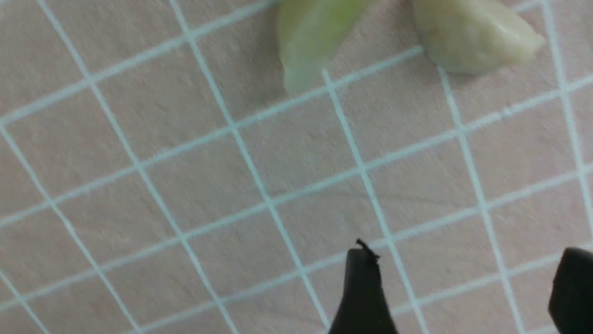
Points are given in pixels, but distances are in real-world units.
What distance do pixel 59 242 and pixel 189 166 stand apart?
0.075 metres

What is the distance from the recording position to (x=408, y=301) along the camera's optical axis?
8.79 inches

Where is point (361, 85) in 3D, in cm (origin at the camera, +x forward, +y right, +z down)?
(19.0, 2.8, -3.5)

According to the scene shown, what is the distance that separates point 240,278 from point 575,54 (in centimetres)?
18.3

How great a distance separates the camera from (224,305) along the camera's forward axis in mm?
222

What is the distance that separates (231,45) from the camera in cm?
18.3

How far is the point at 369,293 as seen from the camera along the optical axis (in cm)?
9.2

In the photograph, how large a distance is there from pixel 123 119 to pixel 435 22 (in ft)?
0.453

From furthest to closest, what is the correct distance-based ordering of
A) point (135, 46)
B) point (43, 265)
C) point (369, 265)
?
point (43, 265) > point (135, 46) > point (369, 265)

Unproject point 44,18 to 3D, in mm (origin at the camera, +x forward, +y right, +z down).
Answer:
(178, -102, -60)

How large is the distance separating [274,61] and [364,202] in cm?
7.7

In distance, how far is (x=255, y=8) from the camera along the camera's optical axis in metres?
0.179

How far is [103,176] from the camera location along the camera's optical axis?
0.654 ft

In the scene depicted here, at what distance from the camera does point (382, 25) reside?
0.599 ft

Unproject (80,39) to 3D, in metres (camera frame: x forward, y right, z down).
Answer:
(0.181, -0.089, -0.052)

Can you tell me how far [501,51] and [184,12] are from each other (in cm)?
13.1

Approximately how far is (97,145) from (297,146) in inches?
3.51

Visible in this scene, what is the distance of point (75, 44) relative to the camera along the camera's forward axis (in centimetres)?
18.2

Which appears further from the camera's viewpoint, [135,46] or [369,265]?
[135,46]

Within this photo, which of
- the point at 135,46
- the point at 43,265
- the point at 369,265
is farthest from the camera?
the point at 43,265

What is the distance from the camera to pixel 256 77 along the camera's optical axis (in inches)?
7.38

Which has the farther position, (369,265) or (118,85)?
(118,85)
